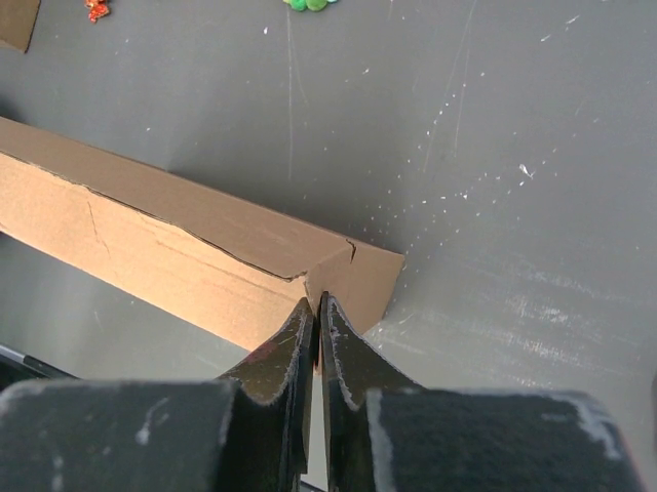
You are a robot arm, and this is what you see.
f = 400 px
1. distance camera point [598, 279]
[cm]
approximately 30.0 cm
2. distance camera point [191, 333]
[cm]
approximately 40.2 cm
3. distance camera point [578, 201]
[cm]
approximately 30.5 cm
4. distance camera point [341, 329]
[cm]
approximately 10.9 cm
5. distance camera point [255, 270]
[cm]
approximately 17.0 cm
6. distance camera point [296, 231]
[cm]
approximately 19.8 cm
